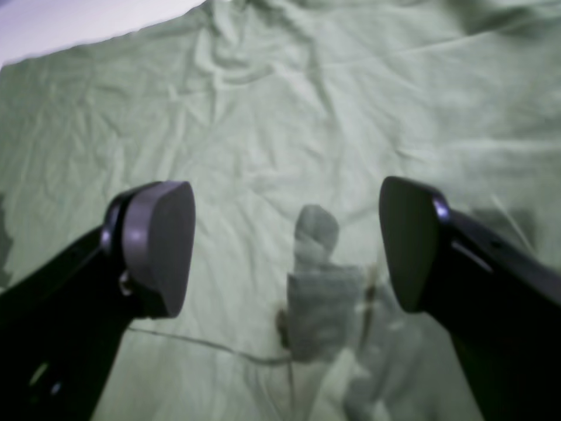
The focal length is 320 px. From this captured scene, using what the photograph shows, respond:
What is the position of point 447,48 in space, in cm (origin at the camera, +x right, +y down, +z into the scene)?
(12.2, -11.9, 23.3)

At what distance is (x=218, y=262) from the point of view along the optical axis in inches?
9.64

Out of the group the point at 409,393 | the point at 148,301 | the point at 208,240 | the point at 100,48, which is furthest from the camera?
the point at 100,48

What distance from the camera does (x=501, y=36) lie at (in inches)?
8.73

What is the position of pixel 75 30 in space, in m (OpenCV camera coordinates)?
(-0.257, -0.226, 0.402)

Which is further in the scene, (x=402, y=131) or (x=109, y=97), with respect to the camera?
(x=109, y=97)

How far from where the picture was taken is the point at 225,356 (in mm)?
224

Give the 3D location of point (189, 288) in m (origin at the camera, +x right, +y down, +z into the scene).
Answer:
(-0.070, 0.060, 0.246)

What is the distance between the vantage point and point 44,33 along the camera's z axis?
0.426 m

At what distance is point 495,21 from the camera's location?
0.739 feet

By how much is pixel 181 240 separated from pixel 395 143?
178 millimetres

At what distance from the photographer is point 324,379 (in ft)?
0.653

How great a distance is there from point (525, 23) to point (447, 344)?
22.1cm

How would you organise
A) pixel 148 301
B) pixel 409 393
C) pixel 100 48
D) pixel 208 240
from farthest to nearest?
pixel 100 48 → pixel 208 240 → pixel 409 393 → pixel 148 301

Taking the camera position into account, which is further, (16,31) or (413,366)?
(16,31)

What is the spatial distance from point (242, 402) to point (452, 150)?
8.56 inches

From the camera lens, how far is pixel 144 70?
0.333 metres

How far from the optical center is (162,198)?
0.264ft

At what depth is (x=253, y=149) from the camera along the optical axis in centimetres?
26.0

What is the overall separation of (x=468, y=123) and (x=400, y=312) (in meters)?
0.132

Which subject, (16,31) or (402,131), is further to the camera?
(16,31)

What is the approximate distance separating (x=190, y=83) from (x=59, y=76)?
0.196 metres

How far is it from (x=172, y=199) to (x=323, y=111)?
0.188 metres
